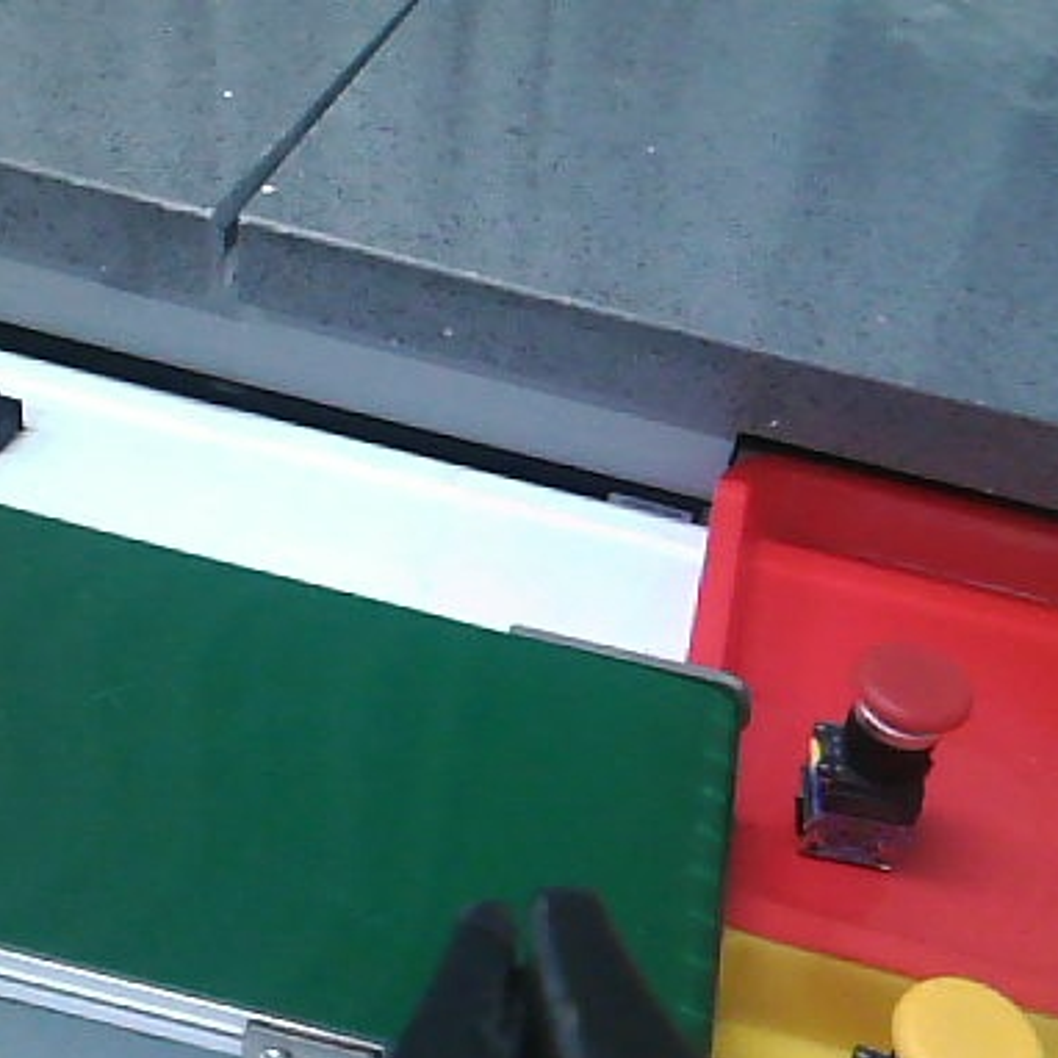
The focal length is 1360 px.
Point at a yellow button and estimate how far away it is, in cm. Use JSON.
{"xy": [965, 1045], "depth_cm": 33.8}
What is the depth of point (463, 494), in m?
0.592
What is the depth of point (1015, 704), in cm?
54.6
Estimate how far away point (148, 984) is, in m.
0.323
